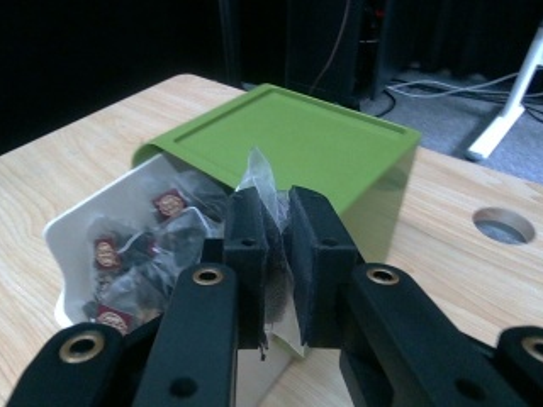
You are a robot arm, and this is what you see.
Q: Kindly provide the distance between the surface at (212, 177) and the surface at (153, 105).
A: Approximately 41.5 centimetres
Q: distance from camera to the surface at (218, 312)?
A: Approximately 6.1 centimetres
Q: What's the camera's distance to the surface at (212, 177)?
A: Approximately 21.7 centimetres
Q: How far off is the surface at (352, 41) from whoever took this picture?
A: Approximately 144.4 centimetres
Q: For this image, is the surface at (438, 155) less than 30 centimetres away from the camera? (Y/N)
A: N
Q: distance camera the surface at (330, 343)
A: Approximately 8.3 centimetres
